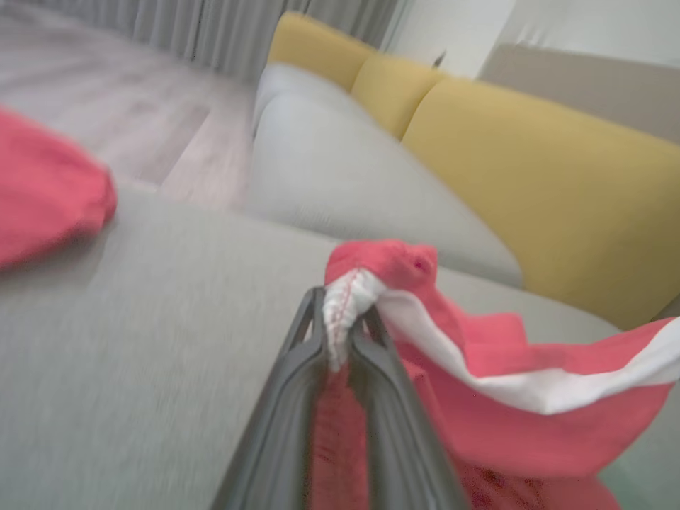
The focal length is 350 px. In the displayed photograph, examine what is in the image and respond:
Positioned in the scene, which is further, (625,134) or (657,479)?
(625,134)

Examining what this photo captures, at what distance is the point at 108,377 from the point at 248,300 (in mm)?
103

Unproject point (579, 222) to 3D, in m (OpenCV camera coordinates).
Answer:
(0.497, -0.068, 0.719)

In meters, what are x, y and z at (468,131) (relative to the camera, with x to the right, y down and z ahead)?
(0.427, -0.410, 1.168)

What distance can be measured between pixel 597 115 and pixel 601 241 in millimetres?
665

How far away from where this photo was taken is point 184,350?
198 mm

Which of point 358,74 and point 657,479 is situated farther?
point 358,74

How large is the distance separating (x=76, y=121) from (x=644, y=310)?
6.041 ft

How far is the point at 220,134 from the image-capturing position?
1.76 meters

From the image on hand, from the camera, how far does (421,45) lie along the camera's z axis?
2488 mm

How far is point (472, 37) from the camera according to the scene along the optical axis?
1.89m

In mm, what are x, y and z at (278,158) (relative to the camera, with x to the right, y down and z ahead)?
(-132, -208, 756)

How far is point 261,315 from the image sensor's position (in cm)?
24.6

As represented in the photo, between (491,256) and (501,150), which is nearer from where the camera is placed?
(491,256)

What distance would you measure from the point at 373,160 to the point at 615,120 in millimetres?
782

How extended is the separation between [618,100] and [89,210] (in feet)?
4.51

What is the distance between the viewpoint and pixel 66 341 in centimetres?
17.5

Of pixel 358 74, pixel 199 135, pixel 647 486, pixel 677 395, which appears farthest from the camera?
pixel 358 74

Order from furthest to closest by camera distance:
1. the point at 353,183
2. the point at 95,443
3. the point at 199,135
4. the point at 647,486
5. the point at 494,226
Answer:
the point at 199,135, the point at 494,226, the point at 353,183, the point at 647,486, the point at 95,443

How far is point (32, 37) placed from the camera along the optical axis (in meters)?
1.95

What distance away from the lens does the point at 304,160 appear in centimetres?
72.0

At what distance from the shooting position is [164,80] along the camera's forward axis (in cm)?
221.7

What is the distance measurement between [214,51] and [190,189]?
264.9cm
